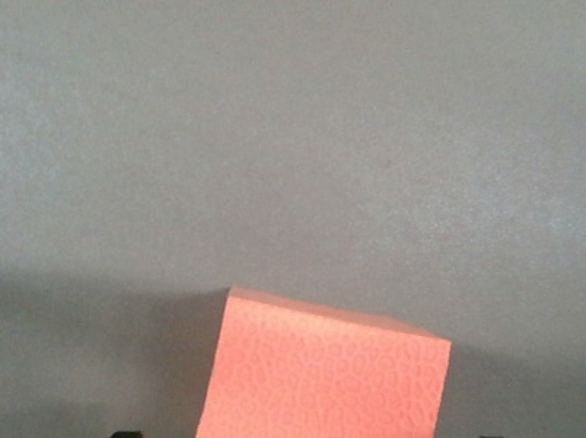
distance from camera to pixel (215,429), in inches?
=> 5.1in.
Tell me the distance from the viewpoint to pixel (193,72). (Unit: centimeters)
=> 19.8cm.
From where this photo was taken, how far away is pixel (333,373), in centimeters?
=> 13.2cm.
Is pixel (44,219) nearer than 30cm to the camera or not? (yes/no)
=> Yes.
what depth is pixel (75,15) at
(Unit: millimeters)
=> 197mm.
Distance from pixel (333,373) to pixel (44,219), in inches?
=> 4.4in.
